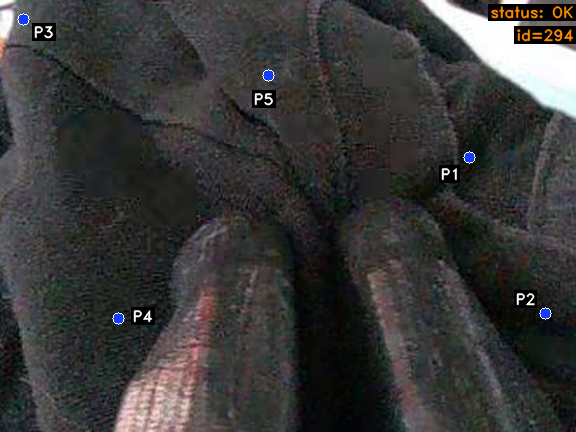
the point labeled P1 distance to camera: 4.5 inches
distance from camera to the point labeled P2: 3.6 inches
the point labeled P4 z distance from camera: 3.7 inches
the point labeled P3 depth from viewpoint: 4.9 inches
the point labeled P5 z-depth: 4.2 inches
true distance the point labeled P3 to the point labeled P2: 4.0 inches
